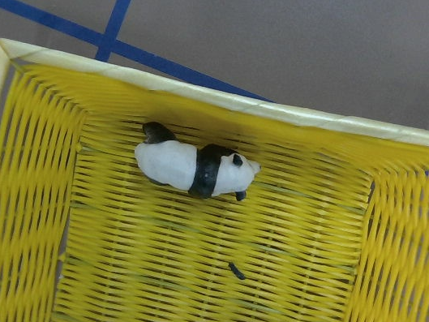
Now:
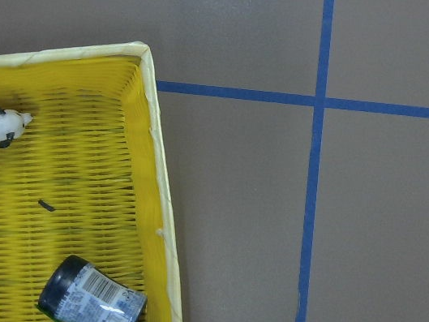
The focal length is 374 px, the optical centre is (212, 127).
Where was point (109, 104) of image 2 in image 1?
[352, 174]
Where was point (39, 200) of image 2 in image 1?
[230, 263]
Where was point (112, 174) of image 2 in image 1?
[329, 260]
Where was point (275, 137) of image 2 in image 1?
out of view
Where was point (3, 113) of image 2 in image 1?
[239, 162]
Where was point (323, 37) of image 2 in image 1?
out of view
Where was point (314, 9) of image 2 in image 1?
out of view
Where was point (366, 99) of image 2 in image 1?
out of view
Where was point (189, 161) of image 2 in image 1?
hidden
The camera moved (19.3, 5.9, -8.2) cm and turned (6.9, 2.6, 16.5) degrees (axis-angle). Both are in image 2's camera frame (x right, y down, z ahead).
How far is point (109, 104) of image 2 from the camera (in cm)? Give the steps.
Match in image 1: (352, 174)
Lens distortion: small
Without the rotation = (352, 174) rotated by (-6.9, -2.6, -16.5) degrees = (349, 179)
Shift in x = 349 − 109 = 240 px
Pixels from centre = 349 − 212 = 137 px
Depth = (focal length × move right − pixels from centre × move ahead) / shift = (374 × 19.3 − 137 × (-8.2)) / 240 = (7218.2 − (-1123.4)) / 240 = 8341.6 / 240 = 34.8 cm
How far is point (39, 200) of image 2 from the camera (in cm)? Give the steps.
Match in image 1: (230, 263)
Lens distortion: small
Without the rotation = (230, 263) rotated by (-6.9, -2.6, -16.5) degrees = (260, 306)
Shift in x = 260 − 39 = 221 px
Pixels from centre = 260 − 212 = 48 px
Depth = (focal length × move right − pixels from centre × move ahead) / shift = (374 × 19.3 − 48 × (-8.2)) / 221 = (7218.2 − (-393.6)) / 221 = 7611.8 / 221 = 34.4 cm
